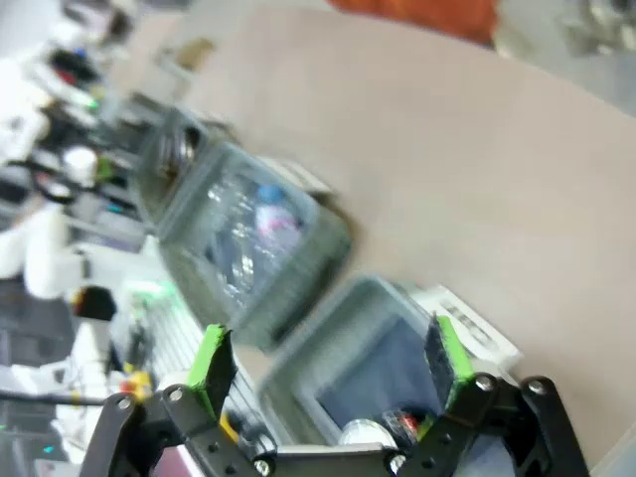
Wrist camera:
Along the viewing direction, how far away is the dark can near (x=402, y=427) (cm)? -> 34
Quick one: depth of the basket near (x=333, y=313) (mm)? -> 395
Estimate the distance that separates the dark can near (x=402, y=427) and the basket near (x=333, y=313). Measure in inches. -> 6
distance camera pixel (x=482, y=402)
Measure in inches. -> 3
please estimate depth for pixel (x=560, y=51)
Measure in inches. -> 43
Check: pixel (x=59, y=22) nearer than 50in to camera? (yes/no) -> No
